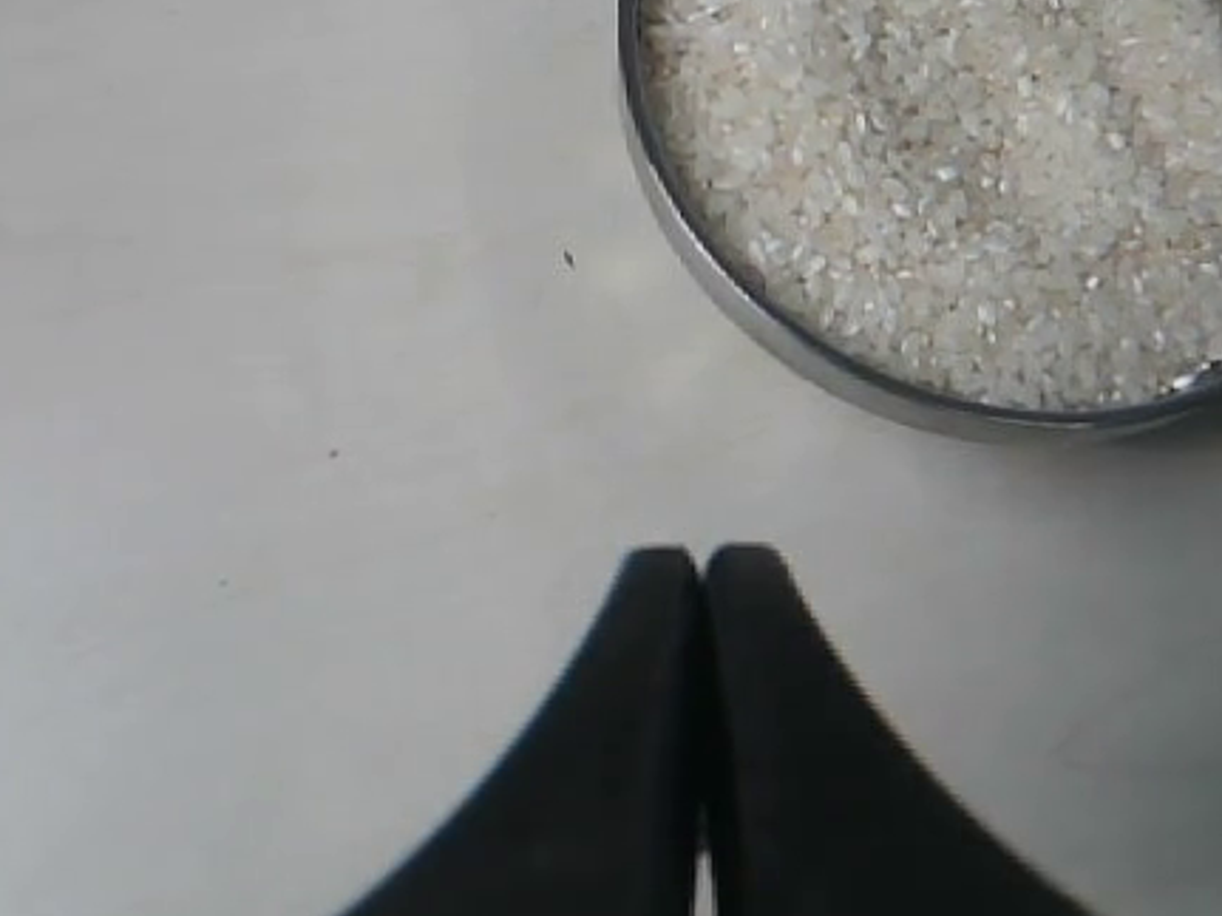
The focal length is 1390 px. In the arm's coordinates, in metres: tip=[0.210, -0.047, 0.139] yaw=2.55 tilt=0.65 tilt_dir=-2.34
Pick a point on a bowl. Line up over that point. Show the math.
Bowl: pixel (636, 35)
Going straight down, the gripper lands at: (580, 673)
Gap right in the picture ≈ 0.003 m
Gap up in the picture ≈ 0.102 m
Picture right, in the arm's axes = (cos(yaw), sin(yaw)) = (cos(2.55), sin(2.55)) = (-0.830, 0.558)
Picture up, in the arm's axes = (-sin(yaw), cos(yaw)) = (-0.558, -0.830)
Move = gap right · picture right + gap up · picture up = 0.003 · (-0.830, 0.558) + 0.102 · (-0.558, -0.830) = (-0.059, -0.083) m
Goal = tip + move = (0.210, -0.047) + (-0.059, -0.083) = (0.151, -0.130) m
Distance to move = √((-0.059)² + (-0.083)²) = 0.102 m
Lined up before the move (within 0.02 m)? 0.102 ≥ 0.02, so no
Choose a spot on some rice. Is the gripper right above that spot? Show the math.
Rice: pixel (1002, 151)
Going straight down, the gripper lands at: (580, 673)
Gap right in the picture ≈ 0.068 m
Gap up in the picture ≈ 0.088 m
Picture right, in the arm's axes = (cos(yaw), sin(yaw)) = (cos(2.55), sin(2.55)) = (-0.830, 0.558)
Picture up, in the arm's axes = (-sin(yaw), cos(yaw)) = (-0.558, -0.830)
Move = gap right · picture right + gap up · picture up = 0.068 · (-0.830, 0.558) + 0.088 · (-0.558, -0.830) = (-0.106, -0.035) m
Goal = tip + move = (0.210, -0.047) + (-0.106, -0.035) = (0.104, -0.082) m
Distance to move = √((-0.106)² + (-0.035)²) = 0.112 m
Lined up (within 0.02 m)? 0.112 ≥ 0.02, so no
